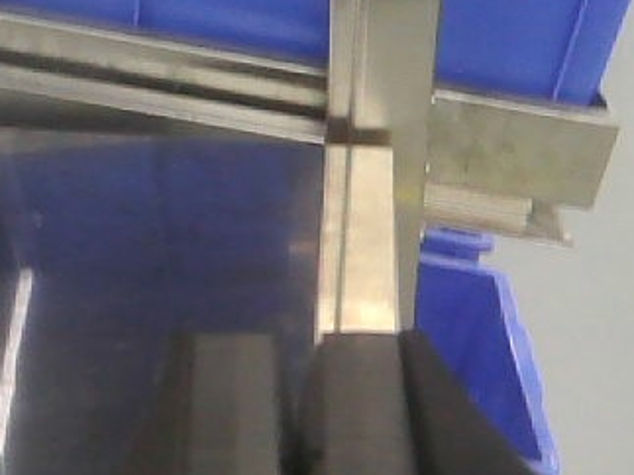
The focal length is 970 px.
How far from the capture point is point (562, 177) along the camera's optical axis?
662 millimetres

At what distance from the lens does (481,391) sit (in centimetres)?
114.6

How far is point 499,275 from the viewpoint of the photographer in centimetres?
121.5

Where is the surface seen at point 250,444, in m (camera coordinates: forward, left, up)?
(0.096, 0.006, -0.020)

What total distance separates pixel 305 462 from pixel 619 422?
63.48 inches

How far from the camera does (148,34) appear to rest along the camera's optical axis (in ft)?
2.077

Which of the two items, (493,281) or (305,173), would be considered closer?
(305,173)

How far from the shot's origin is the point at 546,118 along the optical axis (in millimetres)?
641

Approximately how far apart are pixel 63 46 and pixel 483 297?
0.723 metres

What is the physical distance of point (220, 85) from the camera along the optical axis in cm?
63.4

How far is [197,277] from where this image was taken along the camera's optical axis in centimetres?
46.1

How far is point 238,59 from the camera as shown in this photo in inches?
24.70

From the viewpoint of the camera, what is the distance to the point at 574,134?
2.116 ft

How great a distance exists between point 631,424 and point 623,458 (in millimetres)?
82

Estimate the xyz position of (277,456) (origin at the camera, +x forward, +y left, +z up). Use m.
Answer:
(0.096, 0.004, -0.021)

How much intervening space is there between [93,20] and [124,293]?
0.266 metres

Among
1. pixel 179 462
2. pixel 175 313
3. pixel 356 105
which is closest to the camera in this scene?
pixel 179 462

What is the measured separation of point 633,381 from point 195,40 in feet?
4.206

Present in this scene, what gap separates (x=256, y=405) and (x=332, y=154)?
0.482m

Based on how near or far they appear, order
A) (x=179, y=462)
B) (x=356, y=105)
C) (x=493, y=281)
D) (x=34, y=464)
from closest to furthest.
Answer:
(x=179, y=462)
(x=34, y=464)
(x=356, y=105)
(x=493, y=281)

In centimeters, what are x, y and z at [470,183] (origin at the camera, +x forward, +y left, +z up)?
(67.1, -10.5, 3.7)

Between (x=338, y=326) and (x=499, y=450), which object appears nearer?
(x=499, y=450)

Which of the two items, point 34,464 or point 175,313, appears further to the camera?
point 175,313
